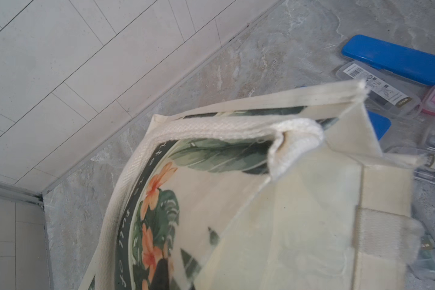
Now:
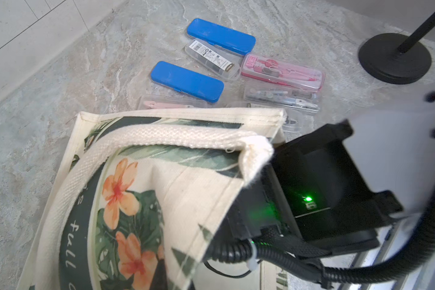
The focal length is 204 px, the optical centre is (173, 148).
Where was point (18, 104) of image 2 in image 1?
[158, 114]
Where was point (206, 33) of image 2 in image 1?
[371, 54]
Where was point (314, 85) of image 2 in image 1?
out of view
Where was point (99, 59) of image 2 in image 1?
[231, 78]
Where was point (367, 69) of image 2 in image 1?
out of view
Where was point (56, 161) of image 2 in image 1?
hidden
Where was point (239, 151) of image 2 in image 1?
moved
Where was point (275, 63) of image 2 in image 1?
out of view
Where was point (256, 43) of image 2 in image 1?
out of view
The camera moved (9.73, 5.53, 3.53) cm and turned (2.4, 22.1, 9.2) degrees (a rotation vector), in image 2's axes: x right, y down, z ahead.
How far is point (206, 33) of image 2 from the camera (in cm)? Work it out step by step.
In image 1: (371, 54)
Lens distortion: small, but non-square pixels can throw off triangulation
Depth by eye ≈ 47.6 cm
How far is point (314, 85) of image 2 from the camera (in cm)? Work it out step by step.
In image 1: out of view, so can't triangulate
Depth by eye ≈ 39.8 cm
